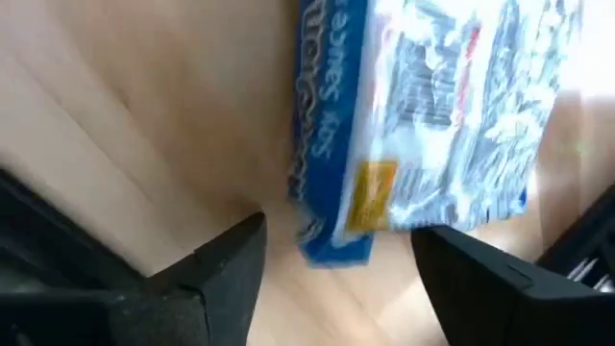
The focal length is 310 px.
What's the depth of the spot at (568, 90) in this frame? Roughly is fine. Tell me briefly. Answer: Its depth is about 17 centimetres.
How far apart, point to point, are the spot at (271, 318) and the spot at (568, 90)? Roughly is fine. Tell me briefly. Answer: About 20 centimetres, straight-line.
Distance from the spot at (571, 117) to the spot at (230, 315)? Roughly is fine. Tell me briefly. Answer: Approximately 21 centimetres.
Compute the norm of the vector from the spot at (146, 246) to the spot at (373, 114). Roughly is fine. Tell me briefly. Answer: About 8 centimetres, straight-line.
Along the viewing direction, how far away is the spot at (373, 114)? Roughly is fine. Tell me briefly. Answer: I'd say 8 centimetres.
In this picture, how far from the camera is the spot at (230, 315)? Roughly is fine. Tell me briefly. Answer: Approximately 7 centimetres.
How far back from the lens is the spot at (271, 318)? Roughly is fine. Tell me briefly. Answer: The depth is 13 centimetres.
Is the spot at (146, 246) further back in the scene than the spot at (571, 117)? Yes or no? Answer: no
